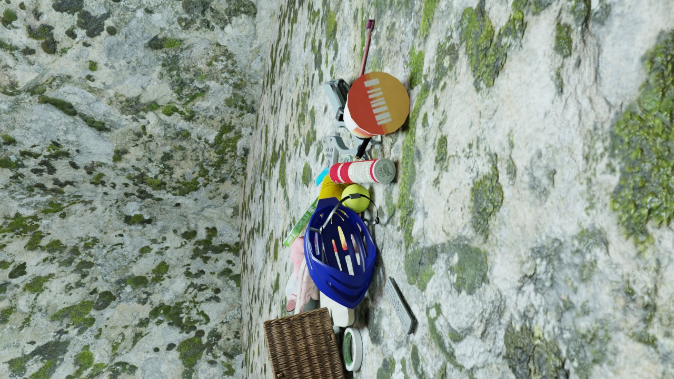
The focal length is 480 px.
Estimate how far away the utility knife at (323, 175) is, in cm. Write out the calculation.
Opposite edges: (328, 167), (315, 184)
Real span parallel to the image plane ≈ 6.3 cm
Apparent span = √((328 - 315)² + (184 - 167)²) = 21 px
Distance from the camera = focal length · real span / apparent span = 480 · 6.3 / 21 = 144.0 cm
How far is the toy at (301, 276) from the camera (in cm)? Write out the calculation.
Opposite edges: (300, 236), (302, 312)
Real span parallel to the image plane ≈ 21.9 cm
Apparent span = √((302 - 300)² + (312 - 236)²) = 76 px
Distance from the camera = focal length · real span / apparent span = 480 · 21.9 / 76 = 138.3 cm
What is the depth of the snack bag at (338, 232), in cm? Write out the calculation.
Opposite edges: (308, 232), (362, 232)
Real span parallel to the image plane ≈ 13.6 cm
Apparent span = 362 - 308 = 54 px
Distance from the camera = focal length · real span / apparent span = 480 · 13.6 / 54 = 120.9 cm
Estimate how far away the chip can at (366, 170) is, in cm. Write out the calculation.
Opposite edges: (328, 171), (396, 171)
Real span parallel to the image plane ≈ 14.8 cm
Apparent span = 396 - 328 = 68 px
Distance from the camera = focal length · real span / apparent span = 480 · 14.8 / 68 = 104.5 cm
